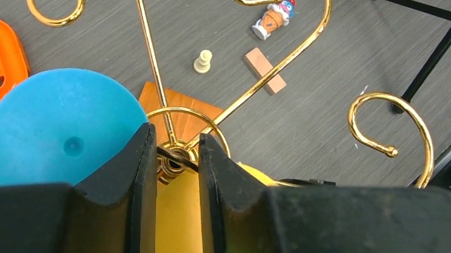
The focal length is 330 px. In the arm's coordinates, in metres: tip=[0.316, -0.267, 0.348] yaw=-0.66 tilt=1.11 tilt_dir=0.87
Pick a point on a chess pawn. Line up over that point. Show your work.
Chess pawn: at (203, 61)
Going straight down, the gripper lands at: (178, 140)
Error right in the image: about 0.053 m
Error up in the image: about 0.142 m
Image right, in the arm's axes = (cos(yaw), sin(yaw)) = (cos(-0.66), sin(-0.66)) = (0.790, -0.613)
Image up, in the arm's axes = (-sin(yaw), cos(yaw)) = (0.613, 0.790)
Move = error right * image right + error up * image up = 0.053 * (0.790, -0.613) + 0.142 * (0.613, 0.790) = (0.129, 0.080) m
Target = tip + move = (0.316, -0.267) + (0.129, 0.080) = (0.445, -0.187) m
Length of the move = sqrt(0.129^2 + 0.080^2) = 0.152 m
Lined up before moving (within 0.02 m)? 0.152 >= 0.02, so no
